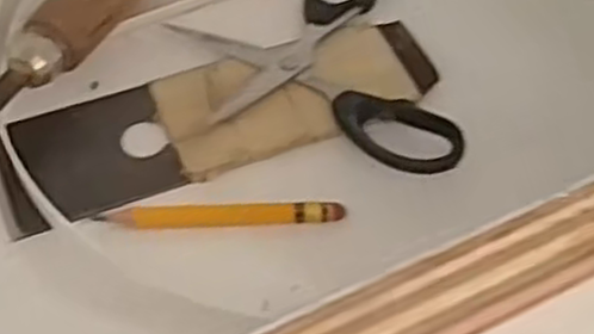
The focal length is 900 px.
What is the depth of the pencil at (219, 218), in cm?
32.8
